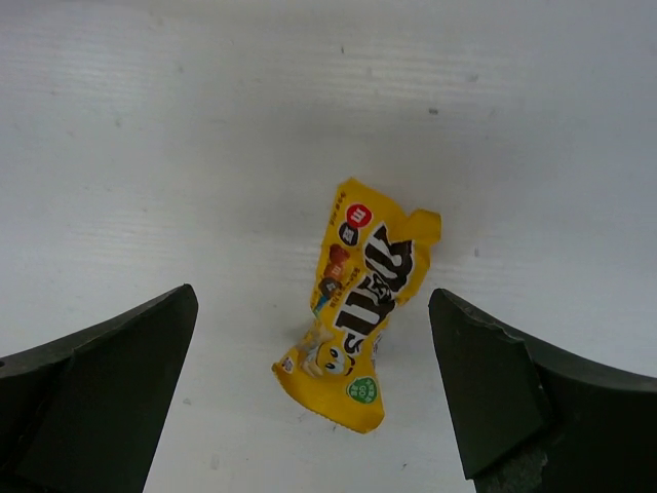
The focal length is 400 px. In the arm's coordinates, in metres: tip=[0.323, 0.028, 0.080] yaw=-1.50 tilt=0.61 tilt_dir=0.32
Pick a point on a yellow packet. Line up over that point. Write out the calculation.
Yellow packet: pixel (375, 257)
Going straight down, the gripper lands at: (336, 251)
Error right in the picture ≈ 0.020 m
Error up in the picture ≈ 0.004 m
Picture right, in the arm's axes = (cos(yaw), sin(yaw)) = (cos(-1.50), sin(-1.50)) = (0.071, -0.997)
Picture up, in the arm's axes = (-sin(yaw), cos(yaw)) = (0.997, 0.071)
Move = error right × picture right + error up × picture up = 0.020 × (0.071, -0.997) + 0.004 × (0.997, 0.071) = (0.005, -0.020) m
Goal = tip + move = (0.323, 0.028) + (0.005, -0.020) = (0.328, 0.008) m
Length of the move = √(0.005² + (-0.020)²) = 0.021 m
Lined up before the move (within 0.02 m)? 0.021 ≥ 0.02, so no
